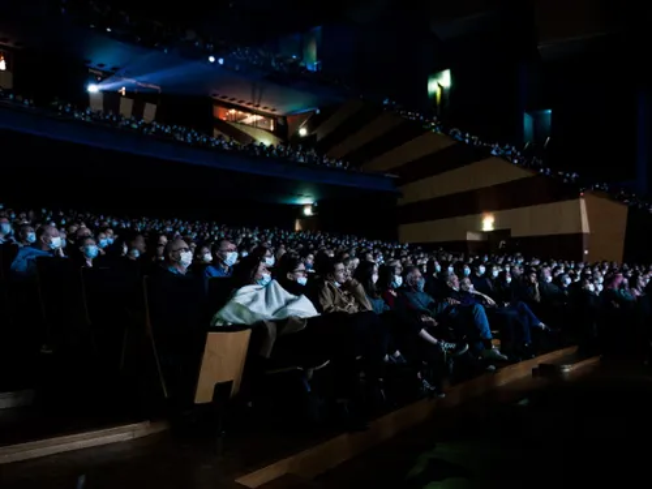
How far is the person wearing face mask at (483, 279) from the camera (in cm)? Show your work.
Endpoints: (480, 261), (487, 295)
Real span ≈ 36.2 cm
Span in pixels = √((487 - 480)² + (295 - 261)²) = 35 px
Focal length ≈ 580 px
Depth = focal length × real span / span in pixels = 580 × 36.2 / 35 = 599.9 cm
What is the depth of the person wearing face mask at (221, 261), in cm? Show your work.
Endpoints: (228, 239), (214, 277)
Real span ≈ 24.6 cm
Span in pixels = √((228 - 214)² + (277 - 239)²) = 40 px
Depth = focal length × real span / span in pixels = 580 × 24.6 / 40 = 356.7 cm
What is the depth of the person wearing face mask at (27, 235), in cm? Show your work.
Endpoints: (26, 223), (26, 246)
Real span ≈ 13.7 cm
Span in pixels = 246 - 223 = 23 px
Depth = focal length × real span / span in pixels = 580 × 13.7 / 23 = 345.5 cm
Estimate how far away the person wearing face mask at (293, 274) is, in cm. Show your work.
Endpoints: (291, 253), (292, 293)
Real span ≈ 22.7 cm
Span in pixels = √((292 - 291)² + (293 - 253)²) = 40 px
Depth = focal length × real span / span in pixels = 580 × 22.7 / 40 = 329.1 cm
